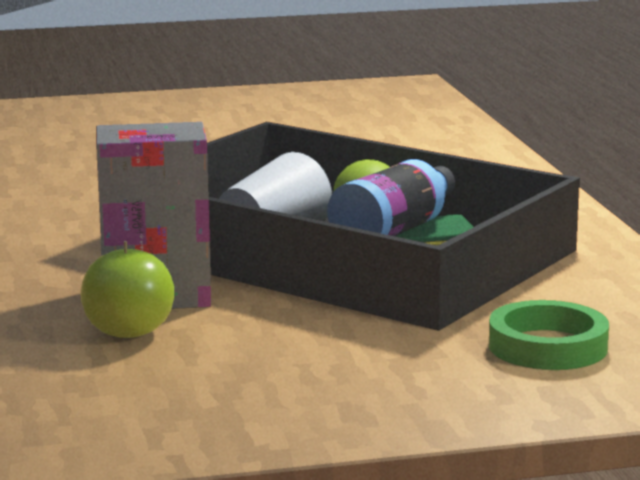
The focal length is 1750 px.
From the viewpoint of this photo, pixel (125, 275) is 147cm away.
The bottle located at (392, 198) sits 160cm from the camera.
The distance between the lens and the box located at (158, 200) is 154cm.
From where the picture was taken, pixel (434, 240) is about 165cm away.
